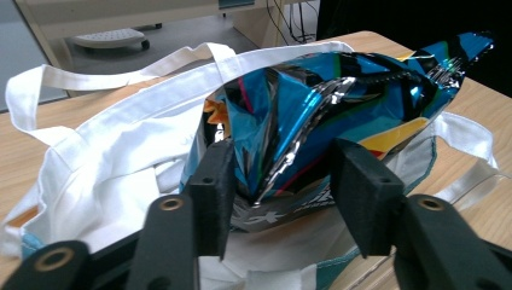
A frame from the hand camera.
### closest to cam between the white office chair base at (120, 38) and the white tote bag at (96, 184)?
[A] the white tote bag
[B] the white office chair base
[A]

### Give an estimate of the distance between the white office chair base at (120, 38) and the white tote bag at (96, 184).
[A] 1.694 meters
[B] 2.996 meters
[A]

